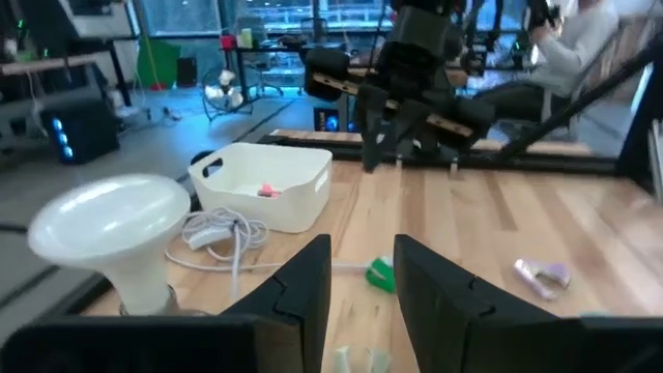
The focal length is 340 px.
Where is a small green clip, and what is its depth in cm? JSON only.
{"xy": [378, 270], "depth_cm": 38.0}
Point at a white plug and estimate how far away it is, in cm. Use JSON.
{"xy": [212, 234], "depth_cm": 44.1}
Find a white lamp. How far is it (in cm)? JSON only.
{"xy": [105, 229], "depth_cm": 20.2}
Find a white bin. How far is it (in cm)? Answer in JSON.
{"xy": [293, 169], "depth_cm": 57.7}
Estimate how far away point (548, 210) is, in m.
0.520
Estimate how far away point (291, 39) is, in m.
3.797
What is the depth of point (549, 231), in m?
0.472
